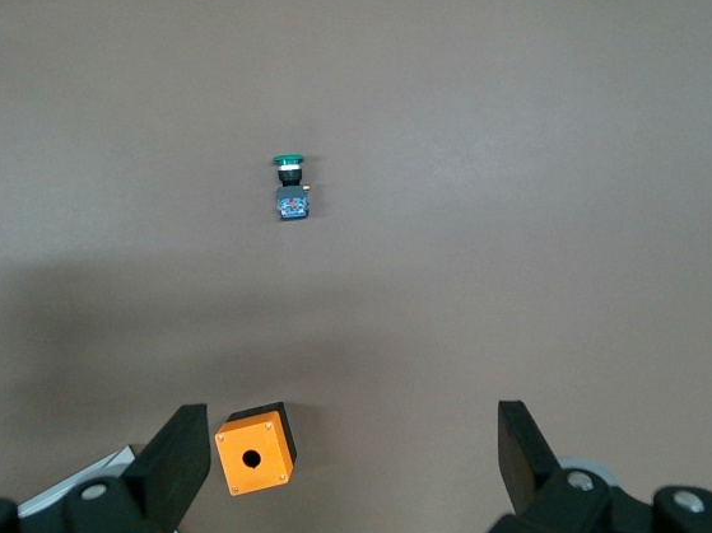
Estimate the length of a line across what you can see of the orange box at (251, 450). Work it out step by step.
Actual span: about 8.7 cm
Endpoints: (220, 458), (292, 440)
Span in the image = sqrt((292 - 220)^2 + (458 - 440)^2) = 74 px
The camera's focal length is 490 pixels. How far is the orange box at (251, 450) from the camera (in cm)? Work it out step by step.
Distance = focal length * actual span / span in the image = 490 * 8.7 / 74 = 57.6 cm
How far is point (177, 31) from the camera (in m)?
0.626
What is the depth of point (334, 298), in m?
0.643
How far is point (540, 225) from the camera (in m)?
0.637
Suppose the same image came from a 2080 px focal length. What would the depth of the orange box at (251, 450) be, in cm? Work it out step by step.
Distance = focal length * actual span / span in the image = 2080 * 8.7 / 74 = 244.5 cm
